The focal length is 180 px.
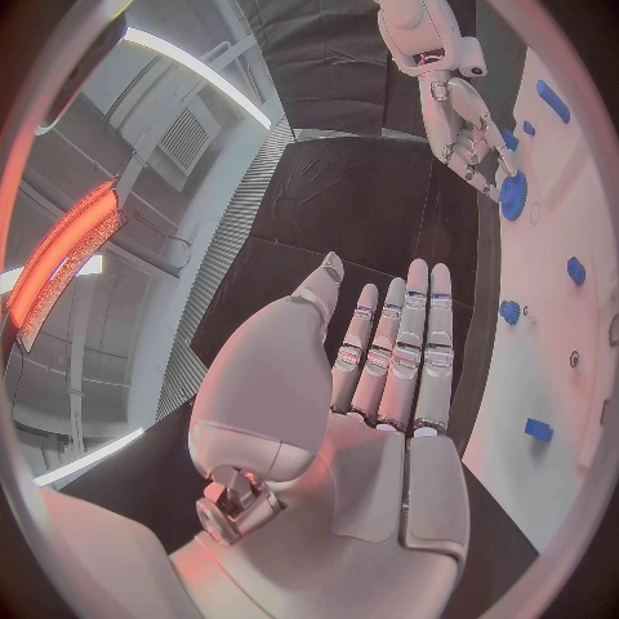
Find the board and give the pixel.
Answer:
[568, 350]

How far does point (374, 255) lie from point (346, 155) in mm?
643

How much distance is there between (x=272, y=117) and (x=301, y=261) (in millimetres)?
1794

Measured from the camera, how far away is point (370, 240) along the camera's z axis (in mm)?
784

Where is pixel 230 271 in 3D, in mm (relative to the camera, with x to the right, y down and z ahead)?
(-544, -214, 1075)

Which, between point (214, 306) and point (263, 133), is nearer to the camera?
point (214, 306)

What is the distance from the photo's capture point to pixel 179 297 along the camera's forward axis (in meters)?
1.386

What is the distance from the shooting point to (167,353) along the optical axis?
4.272ft

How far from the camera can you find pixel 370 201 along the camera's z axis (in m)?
0.824

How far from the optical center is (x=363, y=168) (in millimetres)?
890

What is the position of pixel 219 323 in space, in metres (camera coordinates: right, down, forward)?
(-0.563, 0.056, 0.980)

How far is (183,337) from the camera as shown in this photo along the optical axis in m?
1.258

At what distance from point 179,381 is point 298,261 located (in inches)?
49.65

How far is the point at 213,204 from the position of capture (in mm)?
1499

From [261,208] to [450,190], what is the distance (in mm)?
1192

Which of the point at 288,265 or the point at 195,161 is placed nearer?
the point at 288,265

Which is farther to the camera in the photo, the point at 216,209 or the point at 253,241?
the point at 216,209

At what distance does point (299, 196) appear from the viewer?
100.8 cm
